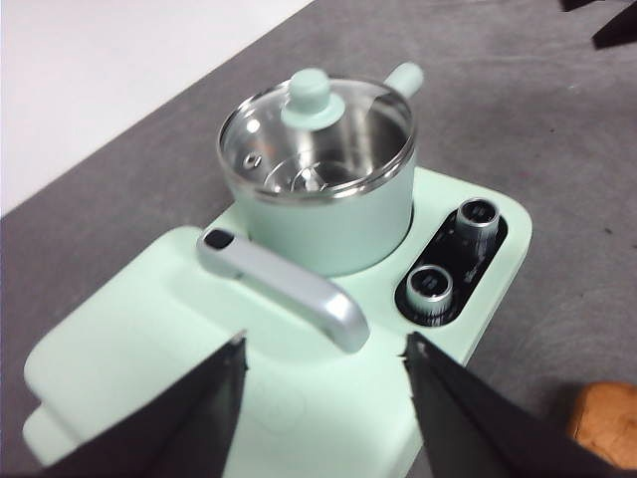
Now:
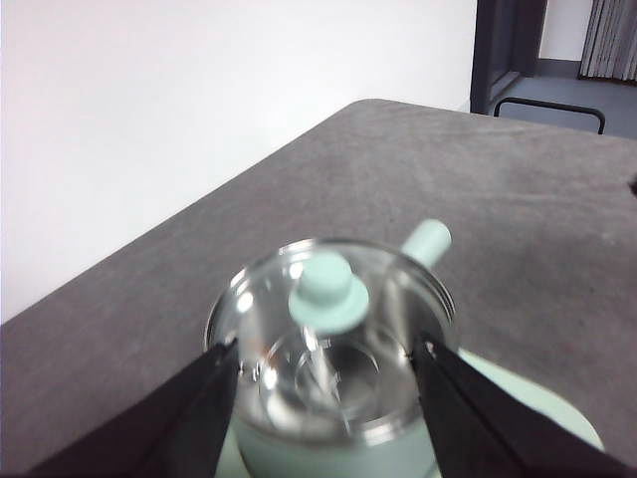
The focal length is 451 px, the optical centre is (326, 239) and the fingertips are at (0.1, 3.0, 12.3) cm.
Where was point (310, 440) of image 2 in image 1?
[302, 197]
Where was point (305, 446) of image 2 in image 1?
[298, 204]
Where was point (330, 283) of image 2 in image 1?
[312, 89]
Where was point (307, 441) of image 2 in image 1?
[300, 198]
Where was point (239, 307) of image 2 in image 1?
[248, 128]
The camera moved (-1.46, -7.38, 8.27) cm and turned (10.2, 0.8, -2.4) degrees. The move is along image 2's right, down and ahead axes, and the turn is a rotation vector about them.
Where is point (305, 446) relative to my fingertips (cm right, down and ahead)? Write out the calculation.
Match in image 1: (298, 204)
Lens distortion: small
With the camera's turn undone = (298, 204) rotated by (-10.2, -0.8, 2.4) degrees = (291, 283)
Shift in y = 283 - 446 = -163 px
Pixels from centre = 283 - 239 = 44 px
Depth = (focal length * move down - pixels from centre * move ahead) / shift = (451 * (-7.38) - 44 * 8.27) / (-163) = (-3328.38 - 363.88) / (-163) = -3692.26 / (-163) = 22.7 cm
Right of the camera = (x - centre x) * depth / focal length = (305 - 326) * 22.7 / 451 = -1.1 cm
Down from the camera = (y - centre y) * depth / focal length = (446 - 239) * 22.7 / 451 = 10.4 cm
Offset = (right, down, depth) - fingertips = (-1.1, 10.4, 22.7) - (0.1, 3.0, 12.3) = (-1.2, 7.4, 10.4) cm
Between the fingers? no
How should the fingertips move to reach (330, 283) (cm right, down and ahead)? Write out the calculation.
Match in image 1: (312, 89)
Lens distortion: small
With the camera's turn undone = (312, 89) rotated by (-10.2, -0.8, 2.4) degrees = (311, 173)
Shift in y = 173 - 283 = -110 px
Pixels from centre = 173 - 239 = -66 px
Depth = (focal length * move down - pixels from centre * move ahead) / shift = (451 * (-7.38) - (-66) * 8.27) / (-110) = (-3328.38 - (-545.82)) / (-110) = -2782.56 / (-110) = 25.3 cm
Right of the camera = (x - centre x) * depth / focal length = (330 - 326) * 25.3 / 451 = 0.2 cm
Down from the camera = (y - centre y) * depth / focal length = (283 - 239) * 25.3 / 451 = 2.5 cm
Offset = (right, down, depth) - fingertips = (0.2, 2.5, 25.3) - (0.1, 3.0, 12.3) = (0.1, -0.5, 13.0) cm
Between the fingers? no
